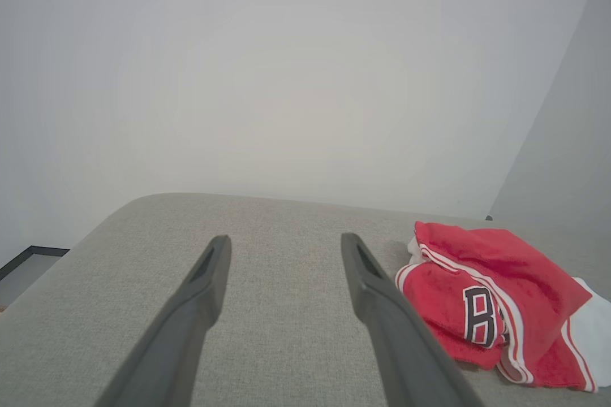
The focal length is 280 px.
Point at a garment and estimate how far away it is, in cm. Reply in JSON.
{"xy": [500, 299], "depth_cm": 24.9}
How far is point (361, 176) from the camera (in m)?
0.74
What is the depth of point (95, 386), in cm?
22.5
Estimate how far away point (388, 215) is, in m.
0.51
